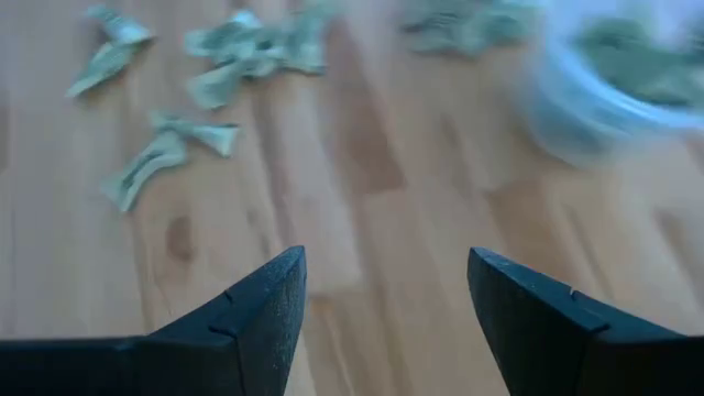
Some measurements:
How much do the fingers need to go left or right to get in line with the pale green paper packet near column 162, row 155?
[a] right: 14.9 centimeters [b] left: 14.9 centimeters
-> b
If the hand keeps moving straight where it points, how far until the fingertips are level with the pale green paper packet near column 162, row 155?
[a] 25.0 centimeters [b] 15.0 centimeters
-> b
